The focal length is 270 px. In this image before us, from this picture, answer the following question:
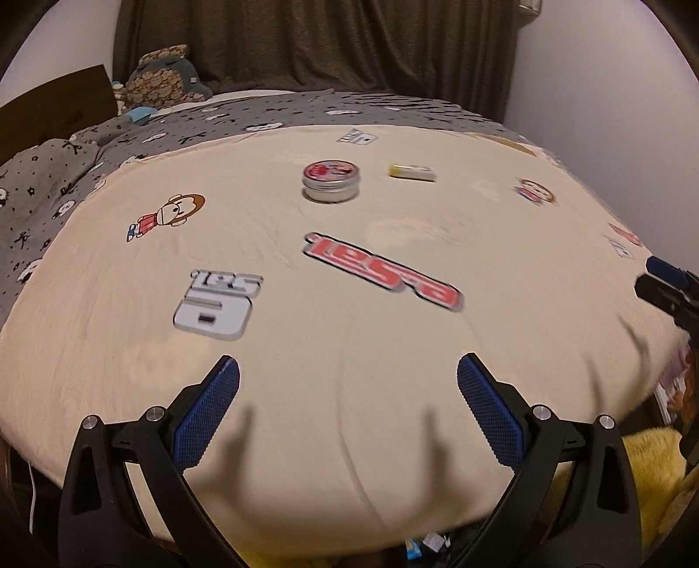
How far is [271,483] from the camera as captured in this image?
111mm

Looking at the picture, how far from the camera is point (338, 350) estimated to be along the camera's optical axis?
16.7 cm

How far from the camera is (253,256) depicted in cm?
22.6

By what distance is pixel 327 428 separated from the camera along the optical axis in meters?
0.133

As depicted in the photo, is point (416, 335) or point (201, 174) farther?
point (201, 174)

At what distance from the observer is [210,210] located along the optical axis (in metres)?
0.286

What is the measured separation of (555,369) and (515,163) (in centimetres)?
49.8

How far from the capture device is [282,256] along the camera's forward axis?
0.742 ft

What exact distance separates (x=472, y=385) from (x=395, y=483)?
0.076 meters

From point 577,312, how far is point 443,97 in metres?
1.680

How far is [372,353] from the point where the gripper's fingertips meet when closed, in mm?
40

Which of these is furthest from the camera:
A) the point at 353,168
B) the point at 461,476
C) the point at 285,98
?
the point at 285,98

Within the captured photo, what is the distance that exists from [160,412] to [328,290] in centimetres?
15.0

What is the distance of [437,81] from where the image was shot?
127.1cm

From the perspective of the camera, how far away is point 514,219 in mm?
302

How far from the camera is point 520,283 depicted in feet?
0.716

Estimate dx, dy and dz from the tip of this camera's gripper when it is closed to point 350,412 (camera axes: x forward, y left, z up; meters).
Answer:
(0.010, 0.000, -0.040)

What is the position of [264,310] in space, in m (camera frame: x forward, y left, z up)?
(0.184, 0.061, -0.021)

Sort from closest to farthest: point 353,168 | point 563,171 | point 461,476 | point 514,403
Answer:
point 514,403 → point 461,476 → point 353,168 → point 563,171

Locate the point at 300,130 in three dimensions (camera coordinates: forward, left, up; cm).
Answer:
(48.8, 10.2, 31.2)

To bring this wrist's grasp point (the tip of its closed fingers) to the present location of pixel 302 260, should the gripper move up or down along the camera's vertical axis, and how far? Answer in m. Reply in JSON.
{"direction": "up", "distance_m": 0.052}

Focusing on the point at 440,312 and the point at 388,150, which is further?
the point at 388,150

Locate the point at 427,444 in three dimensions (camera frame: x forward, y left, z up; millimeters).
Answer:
(128, -44, -92)

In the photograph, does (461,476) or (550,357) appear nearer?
(461,476)

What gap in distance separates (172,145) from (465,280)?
66.9cm

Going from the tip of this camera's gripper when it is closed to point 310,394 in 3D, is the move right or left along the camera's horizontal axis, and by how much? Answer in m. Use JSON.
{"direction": "left", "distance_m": 0.023}

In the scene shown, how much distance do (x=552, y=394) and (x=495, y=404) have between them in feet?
0.418
